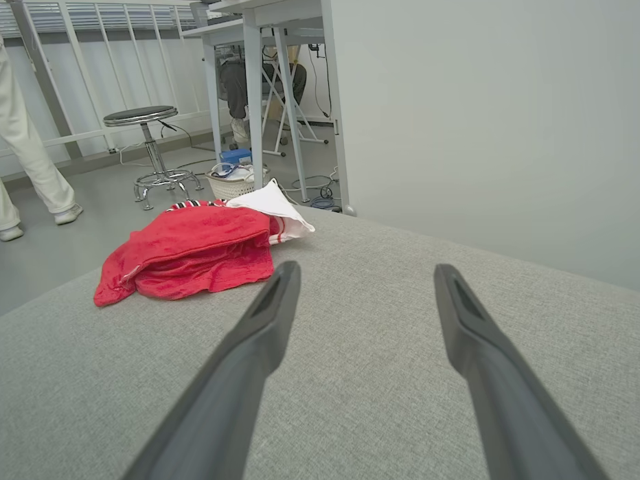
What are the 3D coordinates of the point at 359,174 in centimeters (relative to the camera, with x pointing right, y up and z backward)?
(9.5, 15.7, -79.4)

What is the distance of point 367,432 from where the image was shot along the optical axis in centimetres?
20.8

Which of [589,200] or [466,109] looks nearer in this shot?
[589,200]

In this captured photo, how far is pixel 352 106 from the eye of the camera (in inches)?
28.51

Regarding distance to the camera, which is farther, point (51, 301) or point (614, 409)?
point (51, 301)

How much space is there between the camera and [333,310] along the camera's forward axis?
315 mm

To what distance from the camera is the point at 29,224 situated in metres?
1.93

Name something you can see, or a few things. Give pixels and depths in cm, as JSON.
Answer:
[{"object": "garment", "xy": [190, 253], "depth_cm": 38.9}, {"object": "standing person", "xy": [1, 96], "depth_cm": 153.4}]

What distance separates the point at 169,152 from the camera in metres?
2.88

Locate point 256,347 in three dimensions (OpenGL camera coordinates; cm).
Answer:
(-1.5, -2.5, -8.0)

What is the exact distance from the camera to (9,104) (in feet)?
5.12

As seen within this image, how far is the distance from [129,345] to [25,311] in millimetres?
202

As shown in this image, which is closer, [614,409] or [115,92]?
[614,409]

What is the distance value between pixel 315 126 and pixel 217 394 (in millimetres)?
3282

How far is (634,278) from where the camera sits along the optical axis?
463 millimetres

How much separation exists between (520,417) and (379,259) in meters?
0.33

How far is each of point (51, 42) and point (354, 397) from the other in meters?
3.14

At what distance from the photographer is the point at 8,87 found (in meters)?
1.55
